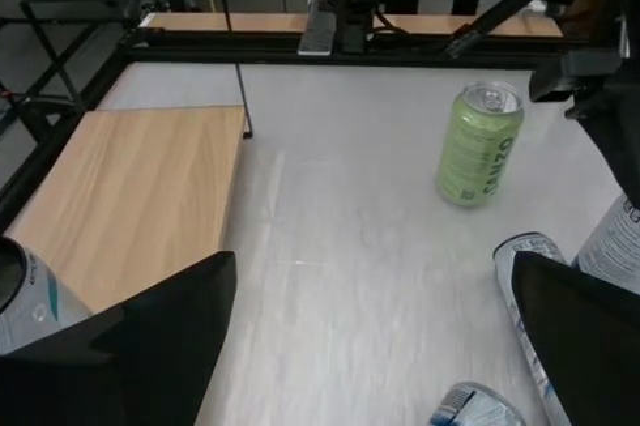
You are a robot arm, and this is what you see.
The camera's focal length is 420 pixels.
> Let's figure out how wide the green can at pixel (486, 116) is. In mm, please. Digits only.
62
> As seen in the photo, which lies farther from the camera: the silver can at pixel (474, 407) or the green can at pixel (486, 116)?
green can
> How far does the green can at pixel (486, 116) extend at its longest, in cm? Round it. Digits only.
13
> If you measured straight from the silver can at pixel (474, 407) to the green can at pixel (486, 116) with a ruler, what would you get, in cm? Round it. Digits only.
23
